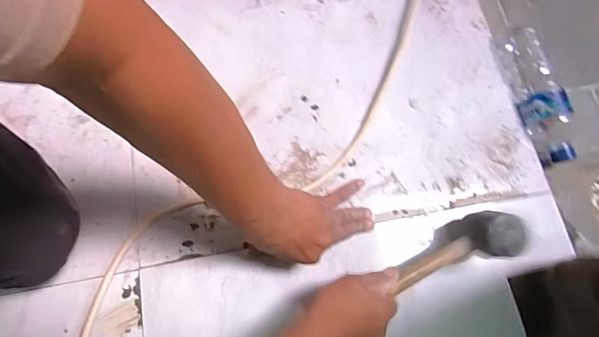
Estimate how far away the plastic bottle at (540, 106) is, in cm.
58.9
